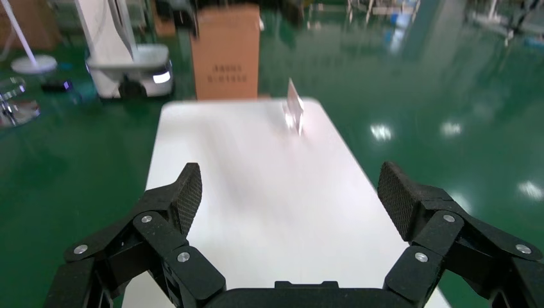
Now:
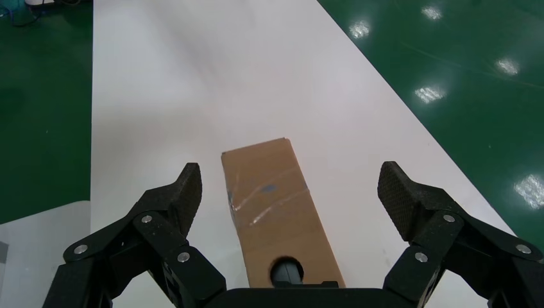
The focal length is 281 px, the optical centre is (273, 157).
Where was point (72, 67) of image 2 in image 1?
[120, 152]
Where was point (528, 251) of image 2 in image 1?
on the gripper
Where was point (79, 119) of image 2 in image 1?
[113, 204]
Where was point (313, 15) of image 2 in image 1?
[350, 169]
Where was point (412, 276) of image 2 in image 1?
on the gripper
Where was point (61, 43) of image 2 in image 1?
[117, 130]
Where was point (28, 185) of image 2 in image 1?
[46, 267]
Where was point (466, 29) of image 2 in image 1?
[491, 166]
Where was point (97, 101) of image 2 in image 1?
hidden
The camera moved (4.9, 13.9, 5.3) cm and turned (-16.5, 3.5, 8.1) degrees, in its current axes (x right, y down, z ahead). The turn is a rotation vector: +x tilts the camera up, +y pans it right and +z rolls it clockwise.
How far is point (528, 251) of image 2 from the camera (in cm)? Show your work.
In image 1: it moves with the camera, so can't triangulate
Depth ≈ 8.7 cm
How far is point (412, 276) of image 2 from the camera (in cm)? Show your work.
In image 1: it moves with the camera, so can't triangulate
Depth ≈ 7.4 cm
